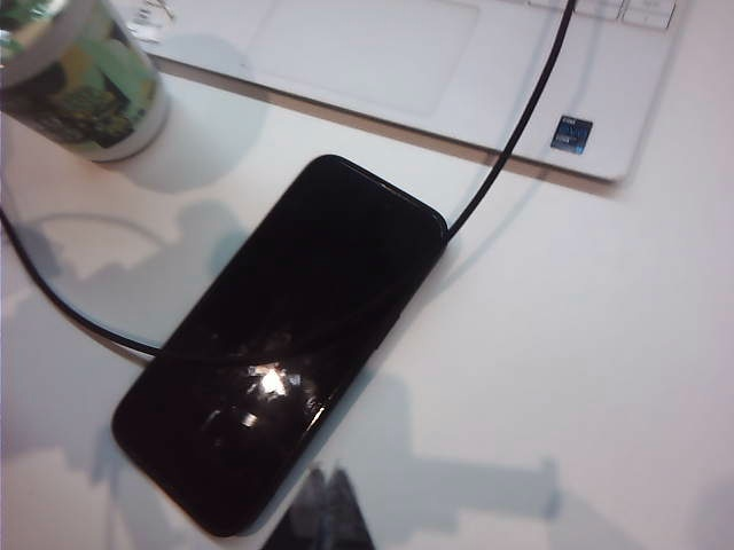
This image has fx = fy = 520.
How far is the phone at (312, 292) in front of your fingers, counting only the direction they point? 13.0 centimetres.
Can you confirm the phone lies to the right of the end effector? No.
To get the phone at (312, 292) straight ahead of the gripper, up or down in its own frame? Down.
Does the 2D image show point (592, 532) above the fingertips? No.
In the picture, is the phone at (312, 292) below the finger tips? No.
